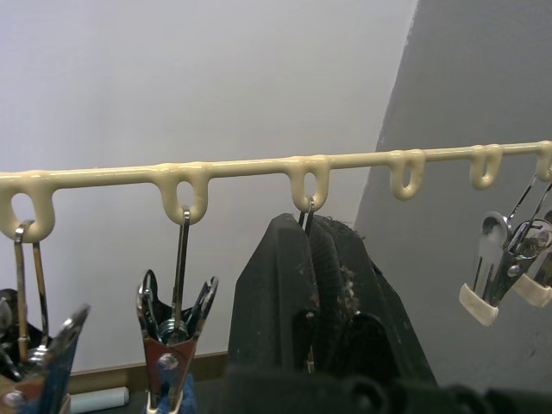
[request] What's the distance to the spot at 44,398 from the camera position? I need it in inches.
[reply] 4.7 inches
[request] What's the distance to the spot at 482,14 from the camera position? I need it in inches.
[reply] 19.3 inches
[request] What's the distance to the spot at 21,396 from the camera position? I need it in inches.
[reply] 4.7 inches
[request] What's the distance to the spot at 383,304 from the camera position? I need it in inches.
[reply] 2.6 inches
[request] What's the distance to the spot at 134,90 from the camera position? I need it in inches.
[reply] 20.2 inches
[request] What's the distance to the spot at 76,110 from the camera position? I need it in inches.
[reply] 19.9 inches
